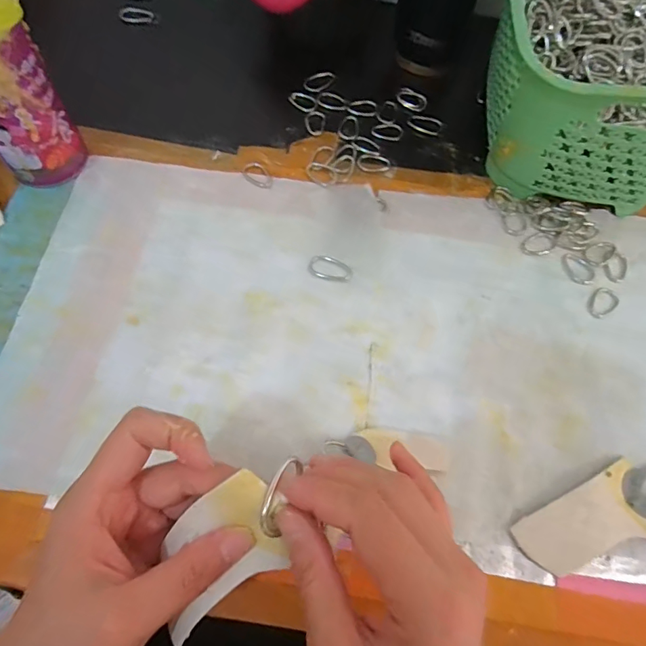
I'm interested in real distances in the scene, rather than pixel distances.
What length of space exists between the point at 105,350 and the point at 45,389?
46mm

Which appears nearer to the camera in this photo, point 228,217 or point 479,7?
point 228,217

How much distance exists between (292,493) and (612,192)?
0.35m

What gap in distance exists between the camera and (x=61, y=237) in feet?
1.22

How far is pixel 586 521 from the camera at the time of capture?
11.51 inches

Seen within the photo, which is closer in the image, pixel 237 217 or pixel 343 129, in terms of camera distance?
pixel 237 217

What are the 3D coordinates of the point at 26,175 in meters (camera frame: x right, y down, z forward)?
(-0.241, -0.121, 0.383)

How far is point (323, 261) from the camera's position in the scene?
367 millimetres

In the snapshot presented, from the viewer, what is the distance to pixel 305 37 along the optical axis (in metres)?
0.49

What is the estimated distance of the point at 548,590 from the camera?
0.29 m

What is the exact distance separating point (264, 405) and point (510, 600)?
19.6cm

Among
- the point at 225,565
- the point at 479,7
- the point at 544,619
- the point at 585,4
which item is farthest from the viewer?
the point at 479,7

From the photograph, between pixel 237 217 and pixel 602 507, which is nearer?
pixel 602 507

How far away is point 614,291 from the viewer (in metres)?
0.37

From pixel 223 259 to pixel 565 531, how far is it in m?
0.30

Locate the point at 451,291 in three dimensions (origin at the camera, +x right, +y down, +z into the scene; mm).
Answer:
(100, -24, 364)

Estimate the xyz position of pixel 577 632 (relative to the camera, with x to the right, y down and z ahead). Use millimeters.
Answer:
(151, 183, 278)

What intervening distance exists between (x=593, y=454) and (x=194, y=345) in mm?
282

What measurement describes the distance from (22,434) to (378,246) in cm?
28.4

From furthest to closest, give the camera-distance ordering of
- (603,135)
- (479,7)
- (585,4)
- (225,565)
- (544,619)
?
(479,7) → (585,4) → (603,135) → (544,619) → (225,565)

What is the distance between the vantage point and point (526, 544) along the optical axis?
29.3 cm

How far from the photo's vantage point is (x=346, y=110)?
450mm

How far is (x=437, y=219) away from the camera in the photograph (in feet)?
1.28
